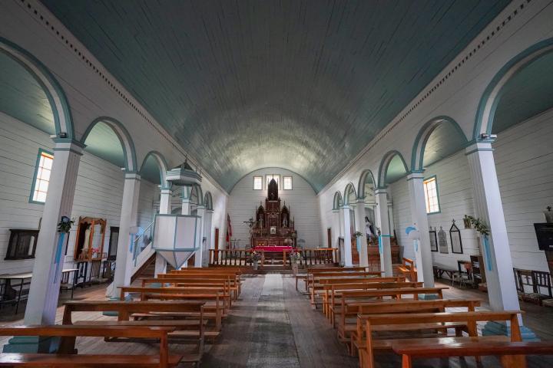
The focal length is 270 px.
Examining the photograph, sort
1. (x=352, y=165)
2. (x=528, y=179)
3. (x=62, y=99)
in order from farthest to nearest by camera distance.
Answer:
(x=352, y=165) → (x=528, y=179) → (x=62, y=99)

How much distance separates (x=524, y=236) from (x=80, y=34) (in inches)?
405

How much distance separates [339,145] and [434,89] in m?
4.74

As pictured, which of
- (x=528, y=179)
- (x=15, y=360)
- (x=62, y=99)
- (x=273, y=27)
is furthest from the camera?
(x=528, y=179)

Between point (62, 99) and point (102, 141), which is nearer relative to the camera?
point (62, 99)

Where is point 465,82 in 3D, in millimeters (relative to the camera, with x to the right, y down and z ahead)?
(3209, -1732, 4520)

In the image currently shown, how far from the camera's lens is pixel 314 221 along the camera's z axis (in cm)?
1719

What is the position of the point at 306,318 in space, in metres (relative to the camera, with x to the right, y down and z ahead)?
(0.54, 2.41, 4.74)

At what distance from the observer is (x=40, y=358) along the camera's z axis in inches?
81.4

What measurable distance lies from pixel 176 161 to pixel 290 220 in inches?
396

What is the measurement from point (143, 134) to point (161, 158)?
3.53 ft

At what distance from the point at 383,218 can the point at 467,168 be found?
11.7 ft

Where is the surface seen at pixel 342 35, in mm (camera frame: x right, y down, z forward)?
(1315, -2941, 5254)

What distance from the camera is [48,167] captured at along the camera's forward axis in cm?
728

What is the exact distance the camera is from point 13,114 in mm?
6180

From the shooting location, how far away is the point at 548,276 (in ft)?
19.5

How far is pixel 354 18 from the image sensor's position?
15.6ft

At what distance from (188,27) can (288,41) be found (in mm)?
2118

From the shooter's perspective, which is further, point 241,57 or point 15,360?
point 241,57

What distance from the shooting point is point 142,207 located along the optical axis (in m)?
12.2

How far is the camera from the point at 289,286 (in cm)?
795

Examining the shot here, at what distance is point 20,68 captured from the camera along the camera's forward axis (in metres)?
4.68
